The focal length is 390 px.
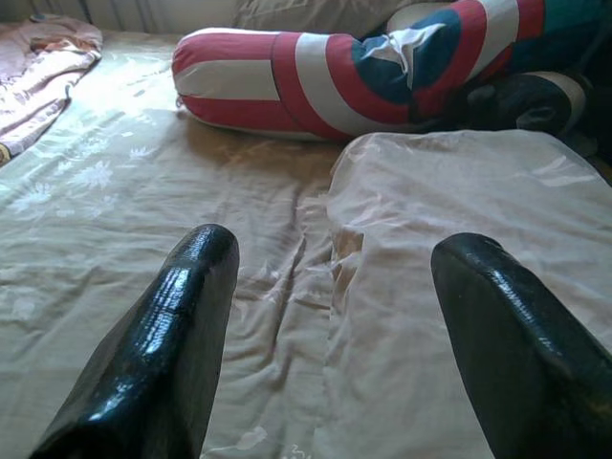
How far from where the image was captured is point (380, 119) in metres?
0.740

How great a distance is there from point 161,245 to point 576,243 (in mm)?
541

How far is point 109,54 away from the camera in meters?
1.180

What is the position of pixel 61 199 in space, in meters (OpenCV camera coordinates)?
(-0.423, -0.053, 0.645)

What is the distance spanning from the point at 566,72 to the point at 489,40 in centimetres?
16.9

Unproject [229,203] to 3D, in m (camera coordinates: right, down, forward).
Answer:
(-0.140, -0.047, 0.662)

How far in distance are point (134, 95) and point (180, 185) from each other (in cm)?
43.6

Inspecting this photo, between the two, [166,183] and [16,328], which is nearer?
[16,328]

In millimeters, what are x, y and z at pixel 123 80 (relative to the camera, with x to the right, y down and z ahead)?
(-511, -408, 1038)

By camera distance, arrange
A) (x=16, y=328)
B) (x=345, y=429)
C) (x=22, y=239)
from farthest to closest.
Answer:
1. (x=22, y=239)
2. (x=16, y=328)
3. (x=345, y=429)

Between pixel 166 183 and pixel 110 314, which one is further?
pixel 166 183

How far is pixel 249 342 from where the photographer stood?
45.8 centimetres

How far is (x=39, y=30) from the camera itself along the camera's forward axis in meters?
1.124

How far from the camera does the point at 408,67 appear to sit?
71.5cm

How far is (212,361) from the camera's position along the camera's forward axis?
0.263 ft

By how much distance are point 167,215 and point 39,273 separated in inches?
7.60

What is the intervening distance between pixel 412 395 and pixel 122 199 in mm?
564

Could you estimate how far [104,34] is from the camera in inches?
51.80

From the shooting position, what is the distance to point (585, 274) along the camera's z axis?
1.279 ft

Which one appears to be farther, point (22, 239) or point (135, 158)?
point (135, 158)

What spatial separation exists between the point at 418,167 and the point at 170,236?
1.281ft

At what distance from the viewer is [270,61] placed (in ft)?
2.372

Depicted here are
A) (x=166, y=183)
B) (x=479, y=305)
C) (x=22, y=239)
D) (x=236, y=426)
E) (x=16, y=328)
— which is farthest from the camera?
(x=166, y=183)
